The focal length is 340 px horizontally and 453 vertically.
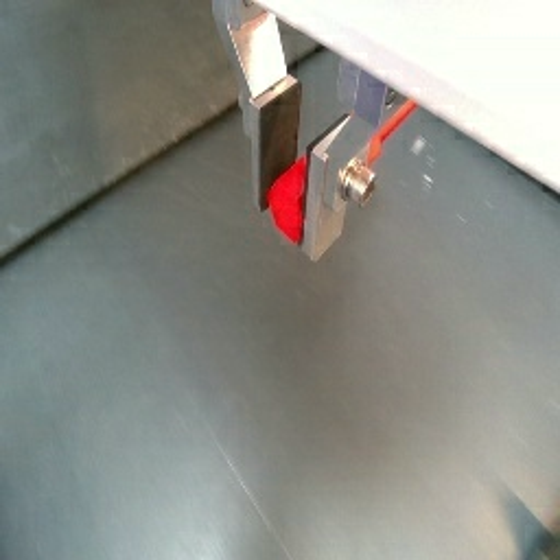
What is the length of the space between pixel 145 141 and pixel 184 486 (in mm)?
172

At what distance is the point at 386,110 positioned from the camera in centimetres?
10.3

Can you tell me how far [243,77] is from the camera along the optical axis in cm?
12.7

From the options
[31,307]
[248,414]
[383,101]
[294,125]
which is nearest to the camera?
[383,101]

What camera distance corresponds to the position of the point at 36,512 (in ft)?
0.503

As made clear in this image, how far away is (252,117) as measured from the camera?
5.20 inches

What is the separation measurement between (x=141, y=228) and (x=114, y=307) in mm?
45

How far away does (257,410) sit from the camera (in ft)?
0.576

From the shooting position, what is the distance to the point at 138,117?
23.4cm

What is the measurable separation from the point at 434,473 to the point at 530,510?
0.144 feet

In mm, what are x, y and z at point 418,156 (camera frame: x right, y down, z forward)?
(111, -72, 260)

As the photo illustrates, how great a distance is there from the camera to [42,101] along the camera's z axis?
0.205 meters

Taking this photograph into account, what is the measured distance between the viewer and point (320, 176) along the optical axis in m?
0.119

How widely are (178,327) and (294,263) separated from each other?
0.075 m

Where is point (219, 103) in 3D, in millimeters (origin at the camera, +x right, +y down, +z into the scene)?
(-41, -104, 264)

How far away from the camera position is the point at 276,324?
0.197 meters

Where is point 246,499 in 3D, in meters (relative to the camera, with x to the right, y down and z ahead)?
(-0.013, 0.076, 0.158)

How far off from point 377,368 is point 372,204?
0.301 feet

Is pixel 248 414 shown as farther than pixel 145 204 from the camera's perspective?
No

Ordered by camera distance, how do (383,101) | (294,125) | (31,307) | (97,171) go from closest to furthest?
(383,101), (294,125), (31,307), (97,171)

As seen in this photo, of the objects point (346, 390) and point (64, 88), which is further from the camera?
point (64, 88)

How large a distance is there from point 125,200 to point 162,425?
0.123 m

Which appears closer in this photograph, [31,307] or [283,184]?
[283,184]
